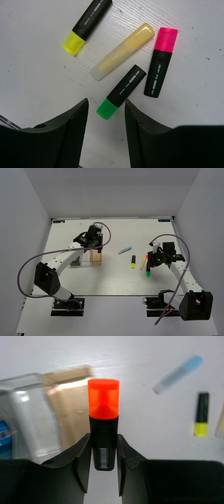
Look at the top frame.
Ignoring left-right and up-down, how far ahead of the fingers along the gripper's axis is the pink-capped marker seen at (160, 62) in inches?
2.9

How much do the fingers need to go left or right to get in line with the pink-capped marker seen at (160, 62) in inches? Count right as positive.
3.1

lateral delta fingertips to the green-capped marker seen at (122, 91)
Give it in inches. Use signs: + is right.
0.9

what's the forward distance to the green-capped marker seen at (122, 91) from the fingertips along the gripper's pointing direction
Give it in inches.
2.0

